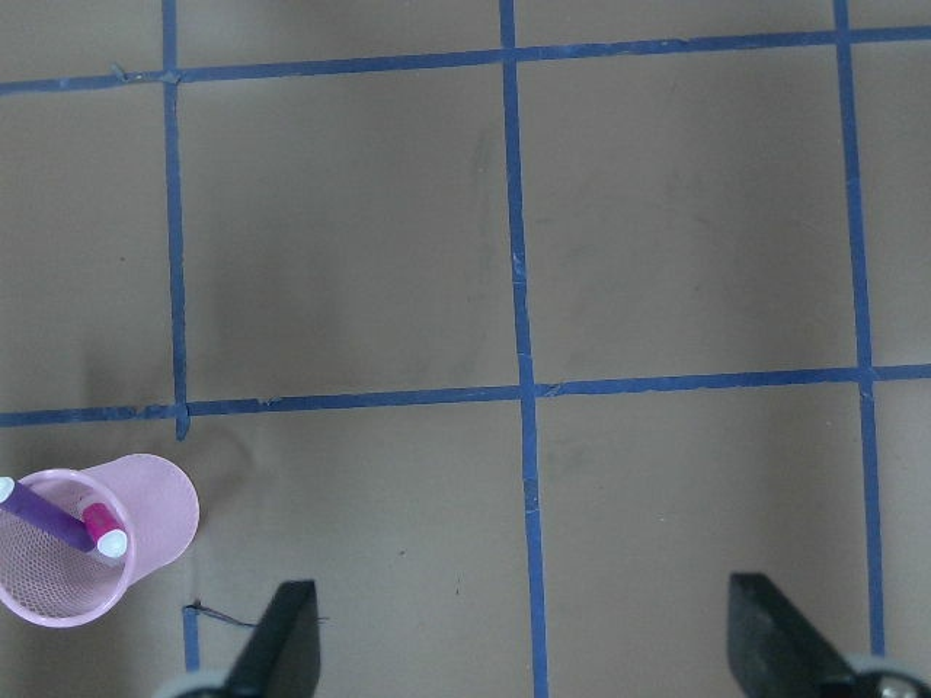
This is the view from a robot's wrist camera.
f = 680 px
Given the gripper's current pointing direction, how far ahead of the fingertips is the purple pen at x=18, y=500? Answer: ~0.188 m
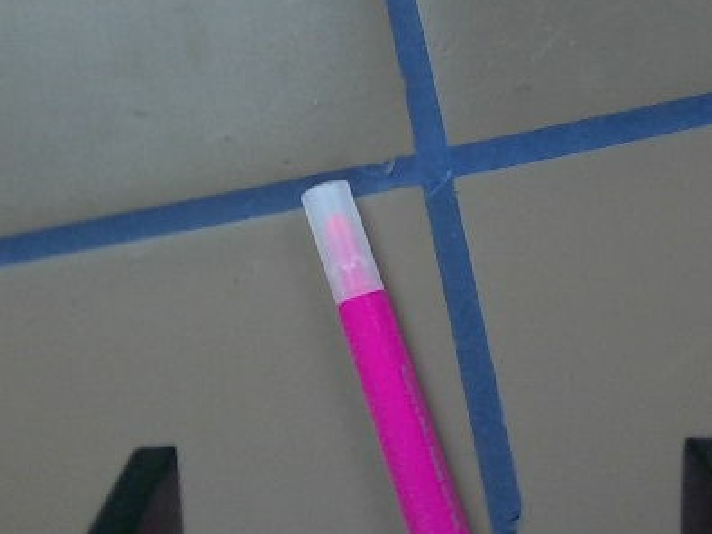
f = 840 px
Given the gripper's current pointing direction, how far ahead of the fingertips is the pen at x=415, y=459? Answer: ~0.073 m
